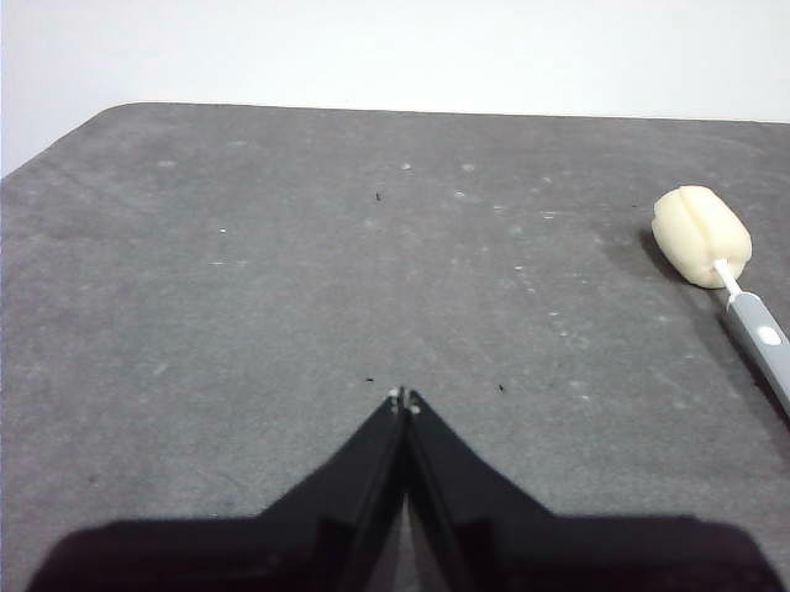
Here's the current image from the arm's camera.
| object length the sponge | 79 millimetres |
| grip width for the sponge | 53 millimetres |
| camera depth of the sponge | 393 millimetres |
